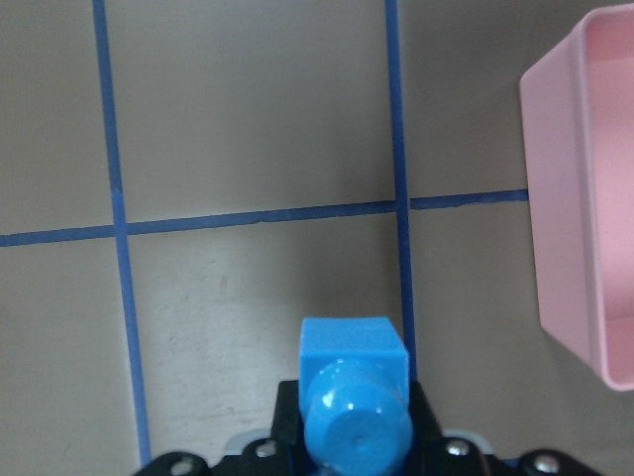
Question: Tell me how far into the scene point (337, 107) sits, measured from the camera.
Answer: 38.6 cm

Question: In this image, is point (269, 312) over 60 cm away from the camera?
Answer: no

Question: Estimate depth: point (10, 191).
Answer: 38.7 cm

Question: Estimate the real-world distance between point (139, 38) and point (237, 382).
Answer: 30.3 cm

